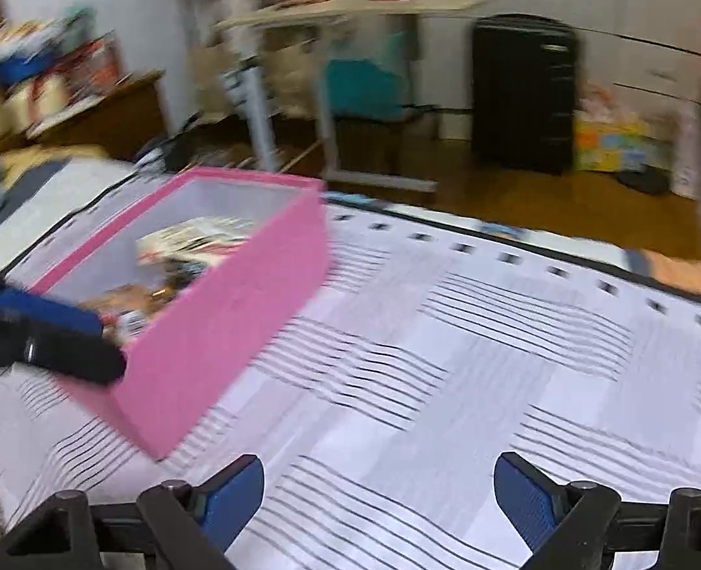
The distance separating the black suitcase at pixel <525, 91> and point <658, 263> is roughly 106.9 cm.
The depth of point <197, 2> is 167.4 cm.
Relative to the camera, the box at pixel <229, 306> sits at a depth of 37.5 cm.
